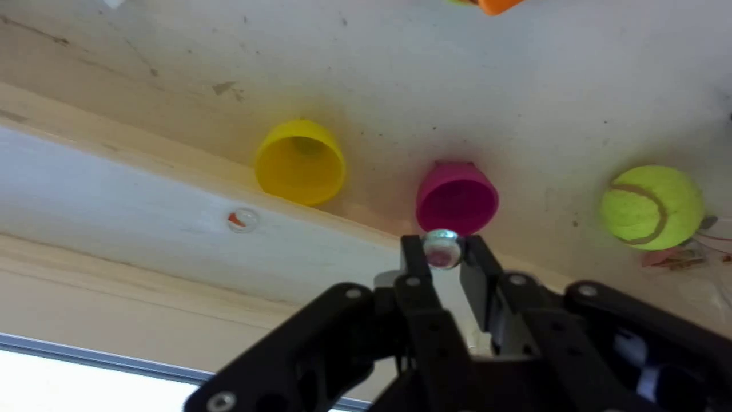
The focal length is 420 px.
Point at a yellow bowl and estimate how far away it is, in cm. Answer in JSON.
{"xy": [299, 166], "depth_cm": 29.4}
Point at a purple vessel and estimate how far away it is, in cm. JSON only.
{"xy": [455, 198], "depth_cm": 32.4}
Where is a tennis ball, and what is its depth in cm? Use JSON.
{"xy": [651, 207], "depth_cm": 28.6}
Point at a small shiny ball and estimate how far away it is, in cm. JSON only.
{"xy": [441, 258], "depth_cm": 17.0}
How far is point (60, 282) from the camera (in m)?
0.247
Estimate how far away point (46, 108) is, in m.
0.262
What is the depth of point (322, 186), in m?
0.290
